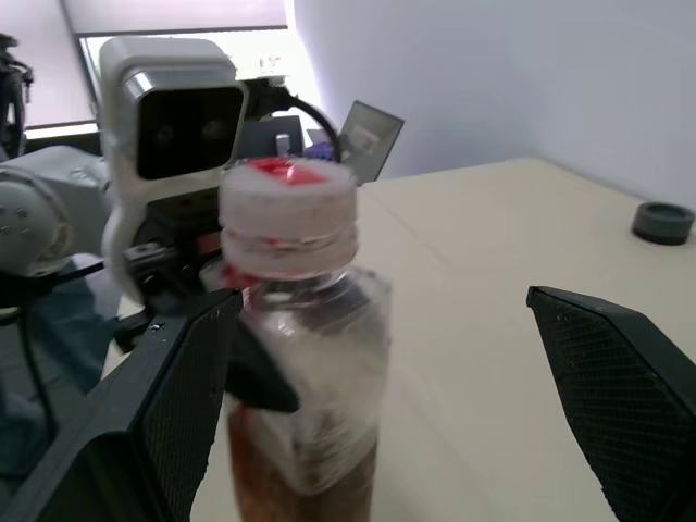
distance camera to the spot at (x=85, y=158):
23.9 cm
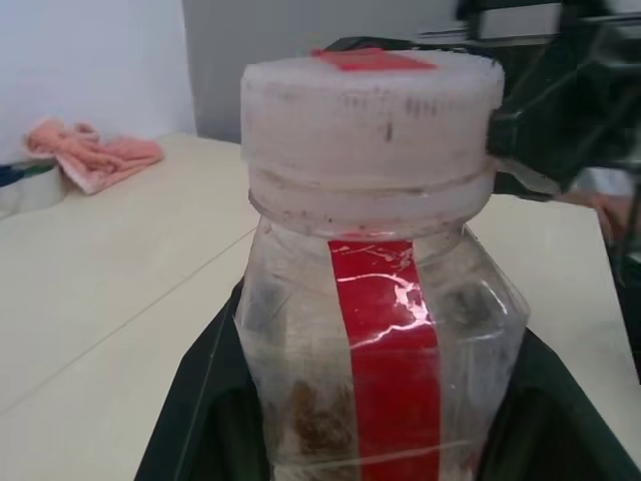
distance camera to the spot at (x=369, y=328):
5.6 cm
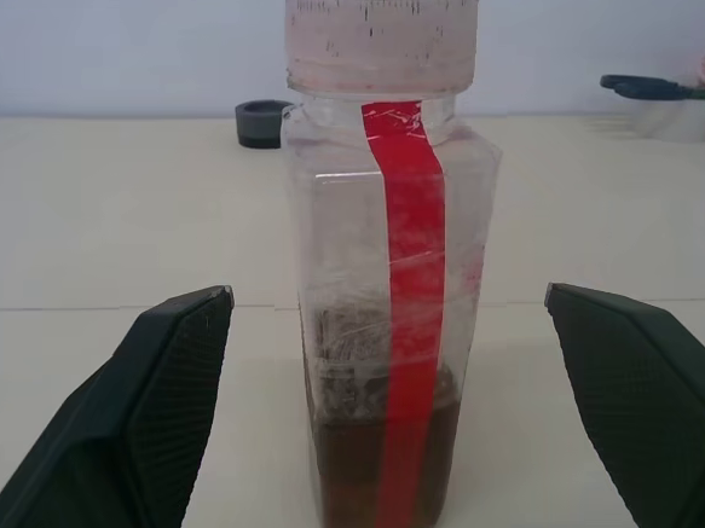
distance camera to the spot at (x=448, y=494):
16.3 cm
